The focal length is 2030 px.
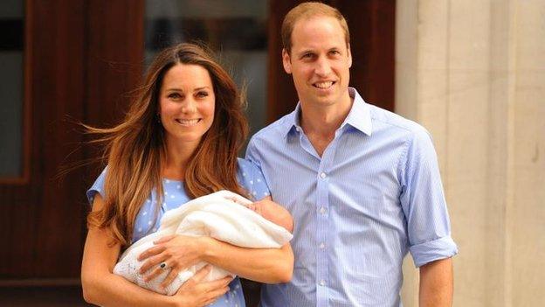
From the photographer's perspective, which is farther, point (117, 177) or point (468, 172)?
point (468, 172)

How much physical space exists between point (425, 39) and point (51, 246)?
2270 millimetres

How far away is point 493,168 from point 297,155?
3312 millimetres

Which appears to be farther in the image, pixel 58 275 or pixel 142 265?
pixel 58 275

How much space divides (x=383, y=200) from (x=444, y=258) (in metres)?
0.26

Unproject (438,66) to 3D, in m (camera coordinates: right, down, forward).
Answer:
(0.78, -0.41, 9.55)

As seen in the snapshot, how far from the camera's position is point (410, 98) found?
31.8ft

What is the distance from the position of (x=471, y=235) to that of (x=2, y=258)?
96.1 inches

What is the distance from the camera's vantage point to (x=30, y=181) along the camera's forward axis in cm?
1035

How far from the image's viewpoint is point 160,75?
6.24 metres

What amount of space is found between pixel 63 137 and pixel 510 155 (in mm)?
2335

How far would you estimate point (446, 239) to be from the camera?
6.21 m

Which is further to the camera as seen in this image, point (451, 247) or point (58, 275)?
point (58, 275)

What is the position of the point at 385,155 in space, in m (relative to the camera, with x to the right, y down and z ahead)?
(0.35, 0.01, 6.23)

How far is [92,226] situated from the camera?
602 cm

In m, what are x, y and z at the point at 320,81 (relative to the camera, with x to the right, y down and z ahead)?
(0.14, -0.22, 6.12)

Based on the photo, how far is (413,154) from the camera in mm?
6176

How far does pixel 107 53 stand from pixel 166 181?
4.09 metres

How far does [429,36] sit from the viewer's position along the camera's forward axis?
953cm

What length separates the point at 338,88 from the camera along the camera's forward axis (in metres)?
6.19

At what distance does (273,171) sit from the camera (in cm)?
648
